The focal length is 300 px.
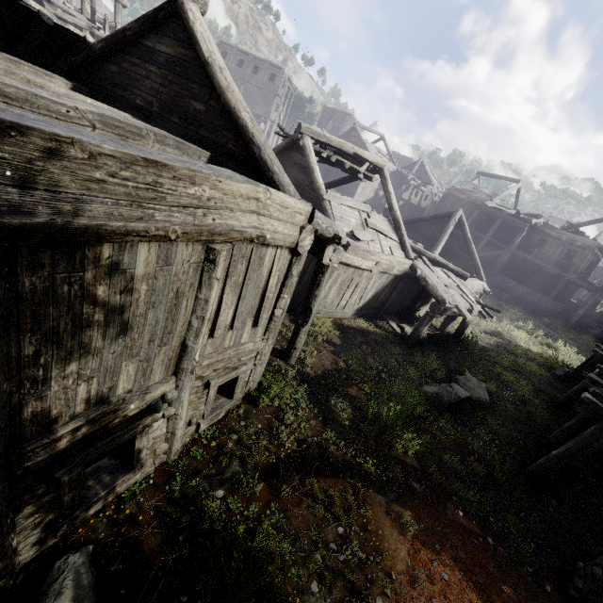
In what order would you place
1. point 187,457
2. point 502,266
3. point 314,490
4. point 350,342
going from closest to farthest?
point 187,457 < point 314,490 < point 350,342 < point 502,266

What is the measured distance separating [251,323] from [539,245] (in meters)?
38.9

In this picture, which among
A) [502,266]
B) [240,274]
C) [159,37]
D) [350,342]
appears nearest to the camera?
[240,274]

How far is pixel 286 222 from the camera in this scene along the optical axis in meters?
5.11

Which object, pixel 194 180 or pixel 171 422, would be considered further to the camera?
pixel 171 422

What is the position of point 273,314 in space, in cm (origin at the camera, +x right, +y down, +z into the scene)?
(-60, 27, 651)

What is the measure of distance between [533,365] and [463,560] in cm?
1468

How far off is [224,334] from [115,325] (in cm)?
215

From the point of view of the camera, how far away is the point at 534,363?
1723cm

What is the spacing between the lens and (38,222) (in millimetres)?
2170

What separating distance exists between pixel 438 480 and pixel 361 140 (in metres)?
38.3

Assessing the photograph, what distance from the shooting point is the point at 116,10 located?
63.0 feet

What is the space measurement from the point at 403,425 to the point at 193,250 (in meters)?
7.70

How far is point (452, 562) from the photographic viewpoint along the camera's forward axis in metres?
6.02

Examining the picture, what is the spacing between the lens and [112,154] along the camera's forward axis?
242 centimetres

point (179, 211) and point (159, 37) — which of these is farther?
point (159, 37)

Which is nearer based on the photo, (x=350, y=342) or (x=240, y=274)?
(x=240, y=274)

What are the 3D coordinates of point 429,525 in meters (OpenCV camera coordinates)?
(2.77, 4.85, 6.53)

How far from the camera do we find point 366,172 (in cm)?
1371

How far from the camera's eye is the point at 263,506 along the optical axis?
5.54 metres

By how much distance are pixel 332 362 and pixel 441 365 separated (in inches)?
214

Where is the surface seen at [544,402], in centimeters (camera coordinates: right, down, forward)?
(1093, 456, 1358)

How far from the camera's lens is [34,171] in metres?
2.08
